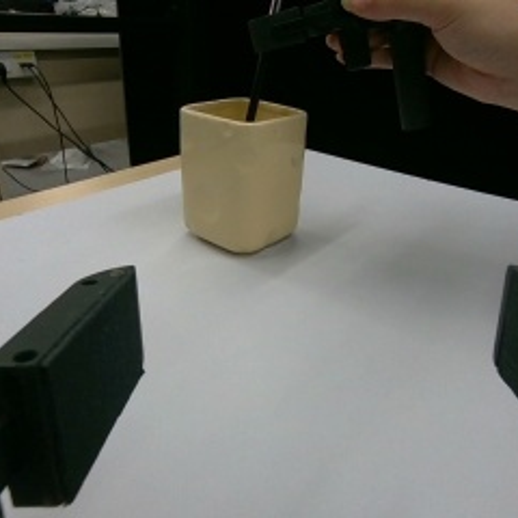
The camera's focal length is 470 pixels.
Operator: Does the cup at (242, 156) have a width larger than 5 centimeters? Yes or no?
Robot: yes
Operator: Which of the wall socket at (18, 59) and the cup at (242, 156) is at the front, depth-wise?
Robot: Looks like the cup.
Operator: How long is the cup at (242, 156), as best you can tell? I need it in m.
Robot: I'd guess 0.139 meters.
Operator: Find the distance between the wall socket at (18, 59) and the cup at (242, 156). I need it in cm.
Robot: My estimate is 139.6 centimeters.
